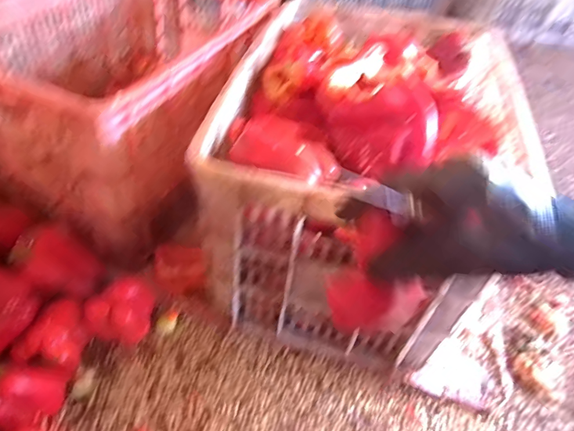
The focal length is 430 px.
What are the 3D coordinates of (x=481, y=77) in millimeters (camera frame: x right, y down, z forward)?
(300, -214, 714)

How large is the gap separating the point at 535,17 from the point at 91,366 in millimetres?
1618

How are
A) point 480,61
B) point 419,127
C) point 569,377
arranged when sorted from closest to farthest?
point 419,127, point 569,377, point 480,61

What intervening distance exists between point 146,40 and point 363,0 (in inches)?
32.29

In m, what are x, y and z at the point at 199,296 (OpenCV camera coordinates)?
(-0.136, 0.125, 0.639)

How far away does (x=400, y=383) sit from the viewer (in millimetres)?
598

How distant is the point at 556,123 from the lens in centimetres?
110.9

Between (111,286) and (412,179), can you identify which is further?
(111,286)

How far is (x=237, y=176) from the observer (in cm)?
42.6

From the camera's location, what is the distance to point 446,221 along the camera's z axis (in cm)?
28.1

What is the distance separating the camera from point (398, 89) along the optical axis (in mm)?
507

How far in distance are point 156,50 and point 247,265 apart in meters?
0.621

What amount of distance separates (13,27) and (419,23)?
0.692 m

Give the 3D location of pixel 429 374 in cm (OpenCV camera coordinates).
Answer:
(19.5, 22.1, 60.4)

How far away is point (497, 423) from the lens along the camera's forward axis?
57.7 cm

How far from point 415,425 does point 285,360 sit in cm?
18.6

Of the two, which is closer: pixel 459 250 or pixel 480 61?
pixel 459 250

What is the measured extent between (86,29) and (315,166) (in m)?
0.613

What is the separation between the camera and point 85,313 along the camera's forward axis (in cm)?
54.5

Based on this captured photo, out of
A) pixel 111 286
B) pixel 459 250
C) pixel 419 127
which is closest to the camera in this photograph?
pixel 459 250

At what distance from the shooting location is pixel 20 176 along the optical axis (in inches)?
22.81

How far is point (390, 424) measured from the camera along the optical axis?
559 mm

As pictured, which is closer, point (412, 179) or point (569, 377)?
point (412, 179)
